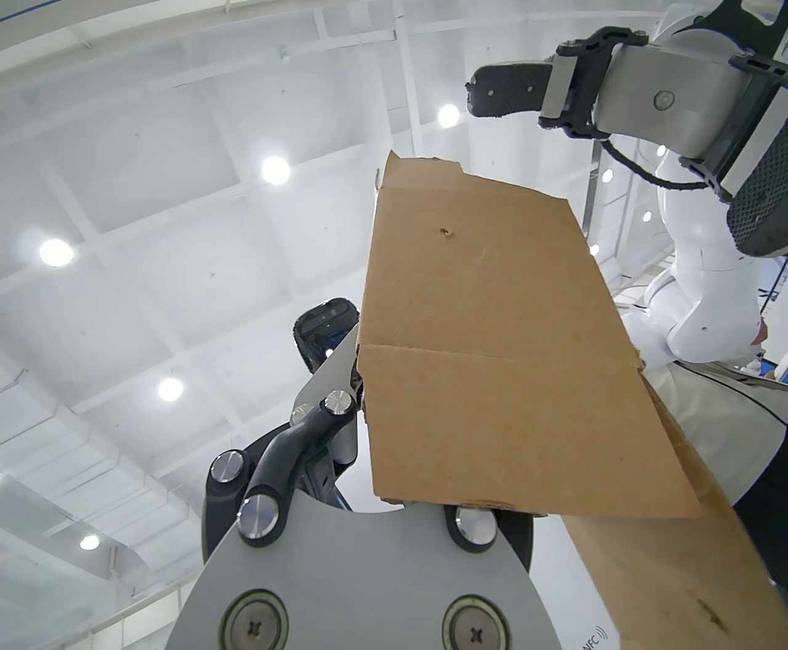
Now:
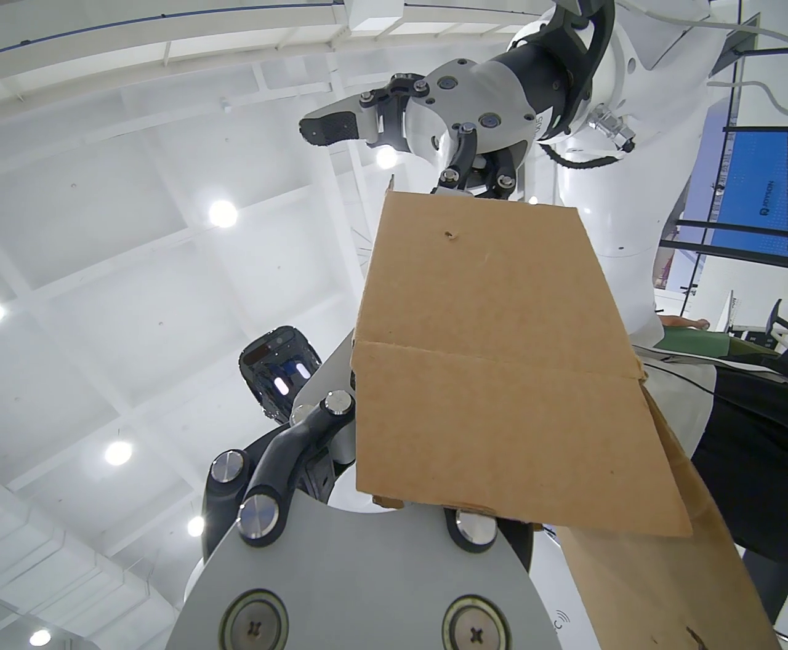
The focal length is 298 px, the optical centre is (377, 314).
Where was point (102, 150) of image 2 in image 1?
[163, 100]
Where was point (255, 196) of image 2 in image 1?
[308, 153]
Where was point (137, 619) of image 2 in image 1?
[175, 536]
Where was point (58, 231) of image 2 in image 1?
[122, 179]
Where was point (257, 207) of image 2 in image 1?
[309, 165]
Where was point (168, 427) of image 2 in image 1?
[215, 370]
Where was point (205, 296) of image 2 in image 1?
[255, 252]
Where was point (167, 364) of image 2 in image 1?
[217, 312]
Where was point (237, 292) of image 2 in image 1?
[285, 250]
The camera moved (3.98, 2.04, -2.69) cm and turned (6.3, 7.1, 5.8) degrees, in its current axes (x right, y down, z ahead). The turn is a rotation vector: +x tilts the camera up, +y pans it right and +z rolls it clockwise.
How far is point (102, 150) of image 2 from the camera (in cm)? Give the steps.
In image 1: (163, 100)
Lens distortion: too large to triangulate
Depth by eye ~ 291.9 cm
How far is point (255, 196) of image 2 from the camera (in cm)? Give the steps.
In image 1: (308, 153)
Lens distortion: small
Without the rotation = (308, 153) rotated by (-6.3, -7.1, -5.8) degrees = (258, 197)
Disparity in x = 258 - 255 = 3 px, too small to triangulate
Depth by eye ~ 365.6 cm
